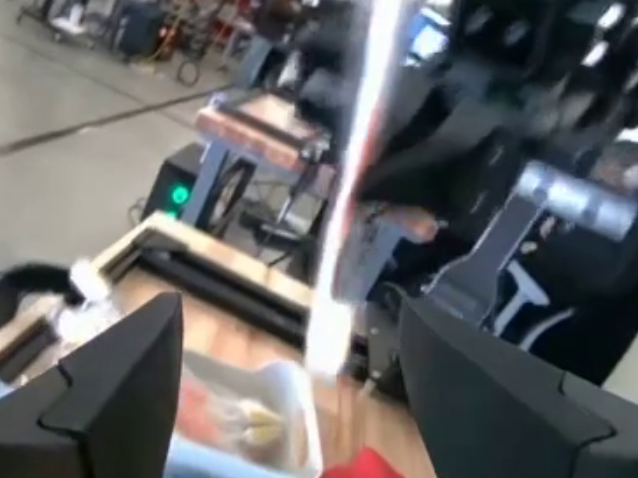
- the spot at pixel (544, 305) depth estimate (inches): 81.8
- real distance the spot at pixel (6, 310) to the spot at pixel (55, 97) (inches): 157.6
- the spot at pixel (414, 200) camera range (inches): 9.9
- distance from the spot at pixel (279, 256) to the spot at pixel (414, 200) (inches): 102.1
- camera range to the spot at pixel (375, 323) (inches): 31.3
